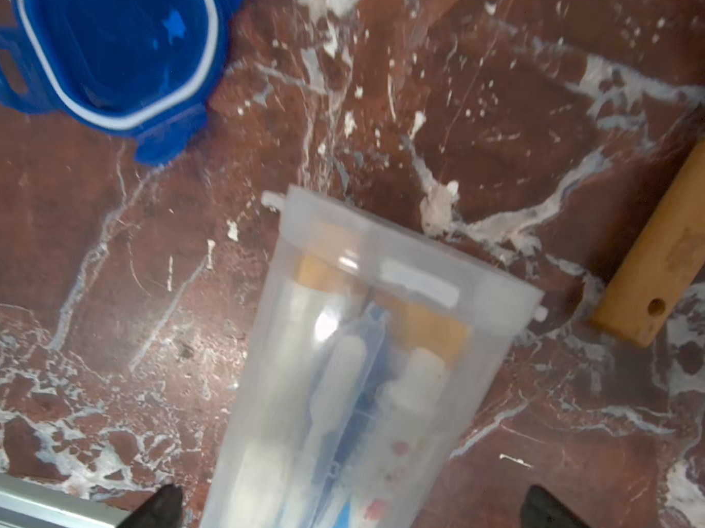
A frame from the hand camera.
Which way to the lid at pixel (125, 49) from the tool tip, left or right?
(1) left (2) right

1

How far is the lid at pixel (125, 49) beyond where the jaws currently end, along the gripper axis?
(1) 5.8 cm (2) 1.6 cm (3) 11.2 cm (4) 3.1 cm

3

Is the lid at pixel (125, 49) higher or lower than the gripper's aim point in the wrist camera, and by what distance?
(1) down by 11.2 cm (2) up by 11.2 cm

2

